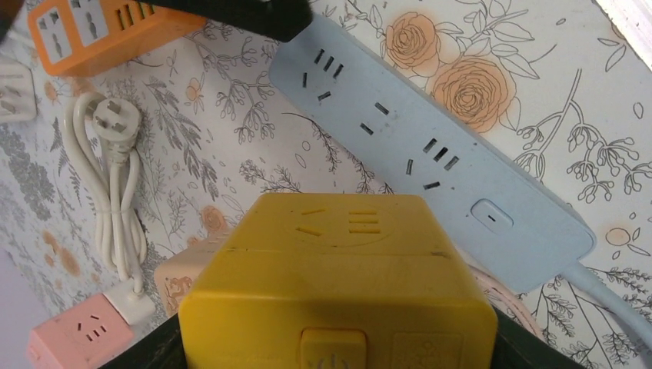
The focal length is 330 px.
The distance between the camera and the spot at (237, 264) comes out to 2.7 in.
As far as I can tell, the spot at (360, 143) is 6.7 in from the camera.
Depth-wise, of the spot at (151, 33) and the spot at (166, 297), the nearer is the spot at (166, 297).
In this photo, of the spot at (146, 219) and the spot at (282, 263), the more distant one is the spot at (146, 219).
The estimated depth of the spot at (284, 354) from the camera is 2.5 in.
